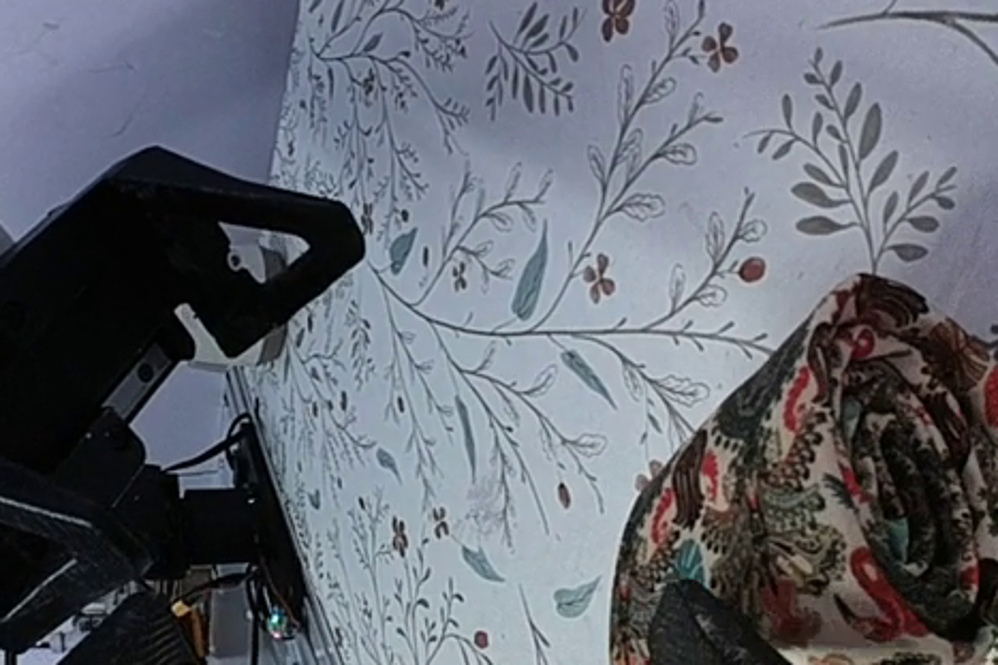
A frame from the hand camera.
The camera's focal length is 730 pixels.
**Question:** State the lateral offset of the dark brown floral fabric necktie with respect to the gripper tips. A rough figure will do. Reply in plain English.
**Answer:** The lateral move that lines the hand up with the dark brown floral fabric necktie is 3 inches to the right.

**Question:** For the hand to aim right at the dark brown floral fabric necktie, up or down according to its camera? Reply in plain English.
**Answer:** Seen from the hand camera, aiming at the dark brown floral fabric necktie calls for a shift up.

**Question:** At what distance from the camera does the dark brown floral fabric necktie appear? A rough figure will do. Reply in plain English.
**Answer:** The distance from the camera to the dark brown floral fabric necktie is 3 inches.

